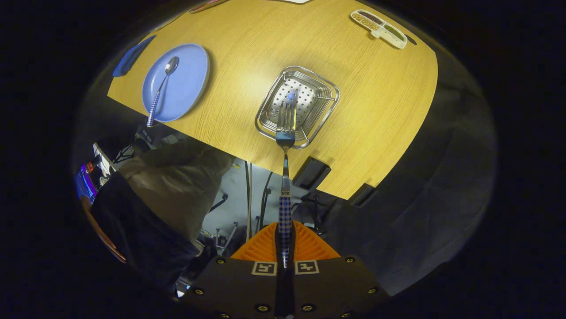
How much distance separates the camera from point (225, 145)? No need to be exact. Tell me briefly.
The range from the camera to point (225, 145) is 286 mm.
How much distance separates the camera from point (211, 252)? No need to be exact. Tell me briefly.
The range from the camera to point (211, 252) is 501 mm.
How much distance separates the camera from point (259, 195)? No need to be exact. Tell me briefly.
The range from the camera to point (259, 195) is 1313 mm.
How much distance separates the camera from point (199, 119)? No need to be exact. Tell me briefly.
The range from the camera to point (199, 119) is 251 mm.
